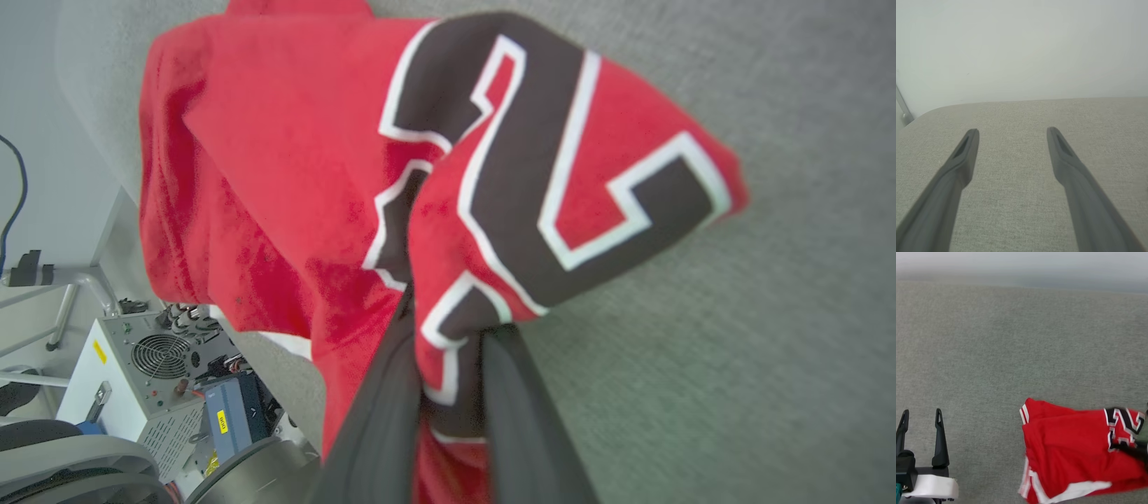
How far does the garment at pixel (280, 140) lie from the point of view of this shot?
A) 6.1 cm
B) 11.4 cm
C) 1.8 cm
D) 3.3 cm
B)
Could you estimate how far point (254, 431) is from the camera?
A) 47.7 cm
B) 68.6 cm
A)
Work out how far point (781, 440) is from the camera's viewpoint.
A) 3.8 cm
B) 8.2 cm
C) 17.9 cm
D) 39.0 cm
B)
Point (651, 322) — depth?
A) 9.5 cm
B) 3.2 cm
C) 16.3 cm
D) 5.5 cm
A)
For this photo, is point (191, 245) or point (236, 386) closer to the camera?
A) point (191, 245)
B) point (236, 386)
A)
